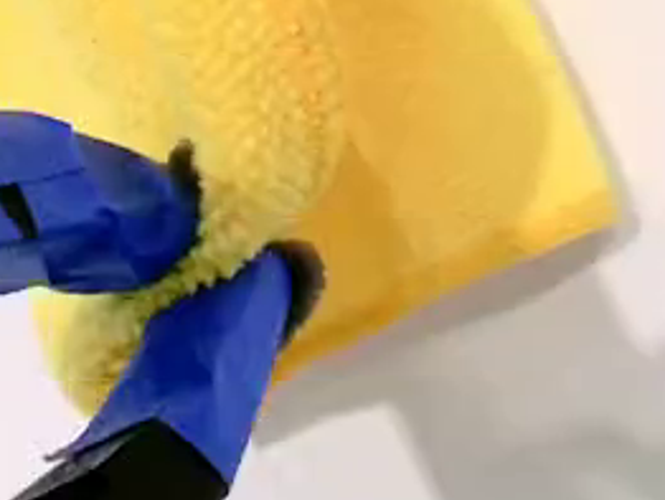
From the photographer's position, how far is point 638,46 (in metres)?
0.17

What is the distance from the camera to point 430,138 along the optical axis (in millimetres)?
182

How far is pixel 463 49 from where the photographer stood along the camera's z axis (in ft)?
0.58

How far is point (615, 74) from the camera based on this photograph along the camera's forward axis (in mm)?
177
